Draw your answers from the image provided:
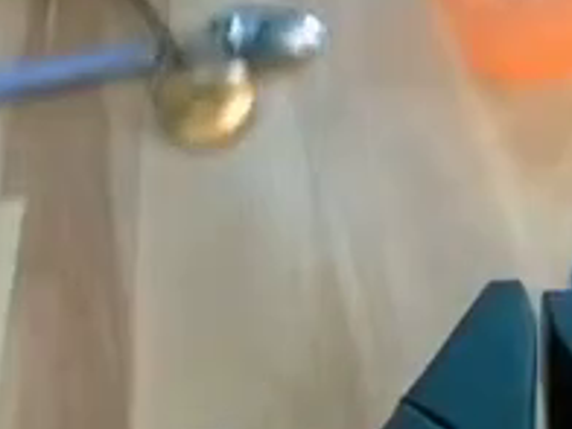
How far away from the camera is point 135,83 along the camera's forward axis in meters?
0.433

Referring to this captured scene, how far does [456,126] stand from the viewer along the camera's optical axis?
38.3cm

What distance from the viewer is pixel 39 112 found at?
16.82 inches

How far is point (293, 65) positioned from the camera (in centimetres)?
42.5

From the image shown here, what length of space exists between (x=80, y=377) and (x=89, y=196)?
0.084 m

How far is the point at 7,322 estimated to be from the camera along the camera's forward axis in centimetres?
35.1

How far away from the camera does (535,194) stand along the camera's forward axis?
1.150 ft

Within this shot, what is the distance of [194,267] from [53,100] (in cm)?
12.4

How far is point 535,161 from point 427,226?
53mm

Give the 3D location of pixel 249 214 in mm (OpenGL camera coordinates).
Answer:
(-12, 0, -367)

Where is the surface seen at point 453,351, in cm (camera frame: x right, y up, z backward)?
(1.5, -1.2, -8.4)

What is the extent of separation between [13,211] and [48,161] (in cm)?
2.8

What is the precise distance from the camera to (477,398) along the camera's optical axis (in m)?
0.074

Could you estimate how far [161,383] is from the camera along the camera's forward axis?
0.322 m

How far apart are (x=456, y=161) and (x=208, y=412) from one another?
136mm

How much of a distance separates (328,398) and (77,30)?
243 mm

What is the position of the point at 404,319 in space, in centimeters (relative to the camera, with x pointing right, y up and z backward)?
(4.1, -3.5, -32.2)

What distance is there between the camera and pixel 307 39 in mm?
433
